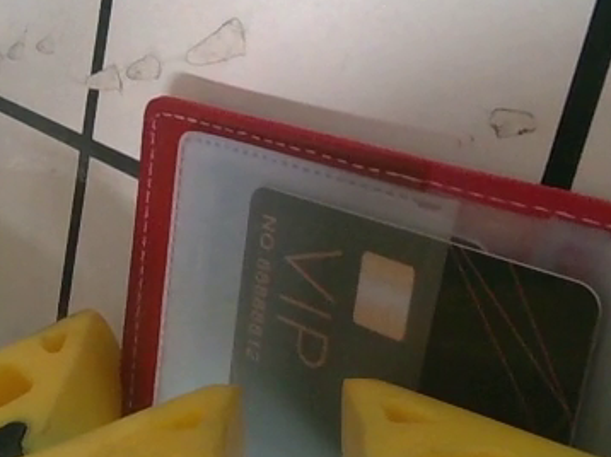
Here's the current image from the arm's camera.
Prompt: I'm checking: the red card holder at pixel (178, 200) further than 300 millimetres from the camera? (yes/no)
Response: No.

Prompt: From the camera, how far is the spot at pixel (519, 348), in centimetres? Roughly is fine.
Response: 9 centimetres.

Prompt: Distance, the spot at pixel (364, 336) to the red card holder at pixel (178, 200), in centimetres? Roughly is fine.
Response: 4 centimetres.

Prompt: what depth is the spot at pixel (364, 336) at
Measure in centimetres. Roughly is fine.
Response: 10 centimetres.

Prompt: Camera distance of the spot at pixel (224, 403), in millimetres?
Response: 83 millimetres.

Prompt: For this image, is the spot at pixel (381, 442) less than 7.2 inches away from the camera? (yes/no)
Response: Yes.

